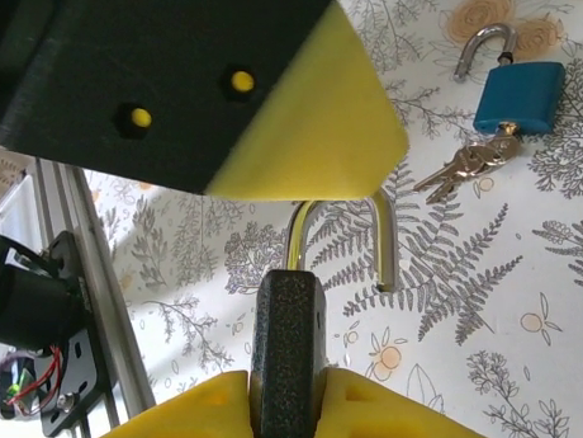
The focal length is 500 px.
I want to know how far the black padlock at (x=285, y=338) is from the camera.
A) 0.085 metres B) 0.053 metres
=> A) 0.085 metres
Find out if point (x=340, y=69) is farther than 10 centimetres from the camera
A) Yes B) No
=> B) No
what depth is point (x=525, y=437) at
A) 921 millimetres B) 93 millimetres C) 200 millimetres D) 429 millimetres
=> C) 200 millimetres
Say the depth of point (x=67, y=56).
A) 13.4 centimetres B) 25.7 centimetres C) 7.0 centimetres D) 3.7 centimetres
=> C) 7.0 centimetres
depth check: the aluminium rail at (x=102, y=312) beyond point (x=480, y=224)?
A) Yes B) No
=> A) Yes
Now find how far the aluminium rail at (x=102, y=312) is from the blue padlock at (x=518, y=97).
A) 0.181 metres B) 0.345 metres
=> B) 0.345 metres
